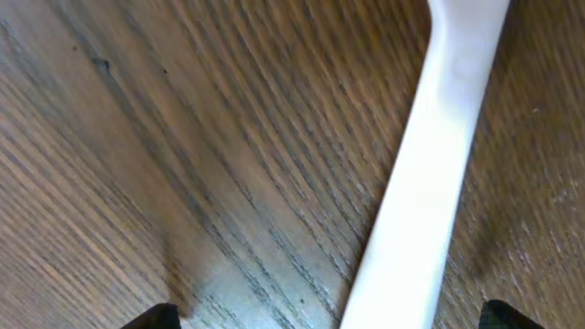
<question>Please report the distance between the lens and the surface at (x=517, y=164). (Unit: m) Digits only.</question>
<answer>0.089</answer>
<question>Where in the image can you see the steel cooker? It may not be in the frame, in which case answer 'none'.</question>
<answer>none</answer>
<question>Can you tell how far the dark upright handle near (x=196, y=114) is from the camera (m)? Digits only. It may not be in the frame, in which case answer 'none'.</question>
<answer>none</answer>
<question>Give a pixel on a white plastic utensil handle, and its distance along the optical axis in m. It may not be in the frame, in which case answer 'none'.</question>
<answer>(x=437, y=173), 0.089 m</answer>
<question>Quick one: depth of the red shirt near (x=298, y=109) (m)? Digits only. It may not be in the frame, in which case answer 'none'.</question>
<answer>none</answer>
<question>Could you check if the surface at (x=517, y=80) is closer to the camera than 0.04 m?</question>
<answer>No</answer>
